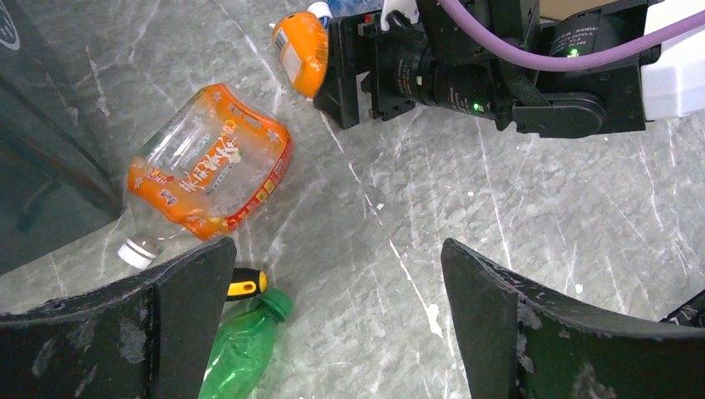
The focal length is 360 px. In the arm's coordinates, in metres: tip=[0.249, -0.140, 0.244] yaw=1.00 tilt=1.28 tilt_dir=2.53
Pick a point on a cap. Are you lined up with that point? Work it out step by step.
Cap: at (275, 299)
Spot straight below the gripper: (313, 306)
Offset right in the picture ≈ -0.037 m
Offset up in the picture ≈ 0.001 m
Picture right, in the arm's axes = (cos(yaw), sin(yaw)) = (cos(1.00), sin(1.00)) = (0.540, 0.841)
Picture up, in the arm's axes = (-sin(yaw), cos(yaw)) = (-0.841, 0.540)
Move = offset right × picture right + offset up × picture up = -0.037 × (0.540, 0.841) + 0.001 × (-0.841, 0.540) = (-0.021, -0.031) m
New position = tip + move = (0.249, -0.140) + (-0.021, -0.031) = (0.228, -0.171) m
Length of the move = √((-0.021)² + (-0.031)²) = 0.037 m
Lined up (within 0.02 m)? 0.037 ≥ 0.02, so no
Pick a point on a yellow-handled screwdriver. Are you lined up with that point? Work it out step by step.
Yellow-handled screwdriver: at (248, 283)
Spot straight below the gripper: (313, 306)
Offset right in the picture ≈ -0.064 m
Offset up in the picture ≈ 0.016 m
Picture right, in the arm's axes = (cos(yaw), sin(yaw)) = (cos(1.00), sin(1.00)) = (0.540, 0.841)
Picture up, in the arm's axes = (-sin(yaw), cos(yaw)) = (-0.841, 0.540)
Move = offset right × picture right + offset up × picture up = -0.064 × (0.540, 0.841) + 0.016 × (-0.841, 0.540) = (-0.048, -0.045) m
New position = tip + move = (0.249, -0.140) + (-0.048, -0.045) = (0.201, -0.185) m
Length of the move = √((-0.048)² + (-0.045)²) = 0.066 m
Lined up (within 0.02 m)? 0.066 ≥ 0.02, so no
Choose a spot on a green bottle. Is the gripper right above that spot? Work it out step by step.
Green bottle: at (245, 336)
Spot straight below the gripper: (313, 306)
Offset right in the picture ≈ -0.059 m
Offset up in the picture ≈ -0.031 m
Picture right, in the arm's axes = (cos(yaw), sin(yaw)) = (cos(1.00), sin(1.00)) = (0.540, 0.841)
Picture up, in the arm's axes = (-sin(yaw), cos(yaw)) = (-0.841, 0.540)
Move = offset right × picture right + offset up × picture up = -0.059 × (0.540, 0.841) + (-0.031) × (-0.841, 0.540) = (-0.006, -0.066) m
New position = tip + move = (0.249, -0.140) + (-0.006, -0.066) = (0.243, -0.206) m
Length of the move = √((-0.006)² + (-0.066)²) = 0.066 m
Lined up (within 0.02 m)? 0.066 ≥ 0.02, so no
